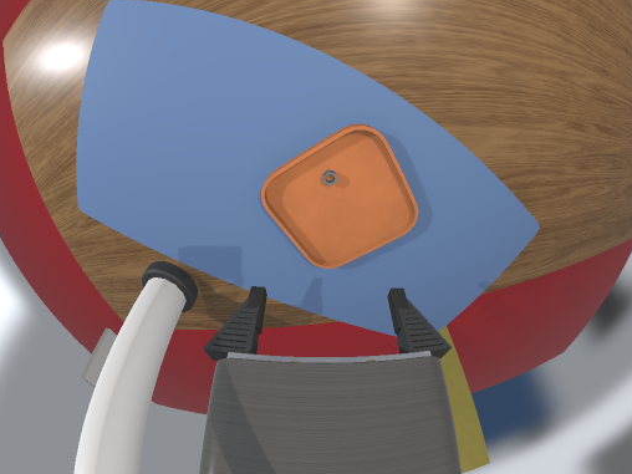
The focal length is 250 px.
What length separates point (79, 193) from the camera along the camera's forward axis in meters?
0.24

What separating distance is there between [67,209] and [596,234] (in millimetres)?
966

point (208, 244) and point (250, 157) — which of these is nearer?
point (250, 157)

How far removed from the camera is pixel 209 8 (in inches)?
5.67

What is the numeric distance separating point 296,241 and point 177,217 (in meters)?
0.15

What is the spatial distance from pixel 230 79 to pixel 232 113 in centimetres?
3.4

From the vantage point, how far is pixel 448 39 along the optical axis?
0.16 meters

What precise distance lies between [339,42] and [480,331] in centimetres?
273.6

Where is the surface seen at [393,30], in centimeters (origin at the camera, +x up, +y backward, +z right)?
(18.1, -16.0, 6.8)

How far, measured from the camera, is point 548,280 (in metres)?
1.67

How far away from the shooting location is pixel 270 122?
21.1 centimetres

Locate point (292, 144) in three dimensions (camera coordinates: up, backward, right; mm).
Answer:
(86, -224, -22)

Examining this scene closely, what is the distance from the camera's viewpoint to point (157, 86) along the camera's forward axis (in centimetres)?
18.2

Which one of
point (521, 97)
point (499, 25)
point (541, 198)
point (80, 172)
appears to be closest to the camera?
point (499, 25)

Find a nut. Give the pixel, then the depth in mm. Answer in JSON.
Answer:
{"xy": [330, 182], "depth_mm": 237}

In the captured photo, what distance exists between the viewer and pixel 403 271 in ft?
1.02

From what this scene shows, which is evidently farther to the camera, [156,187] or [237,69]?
[156,187]

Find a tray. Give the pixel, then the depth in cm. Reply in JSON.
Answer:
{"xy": [345, 205], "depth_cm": 25.6}

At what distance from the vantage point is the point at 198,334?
78.68 inches
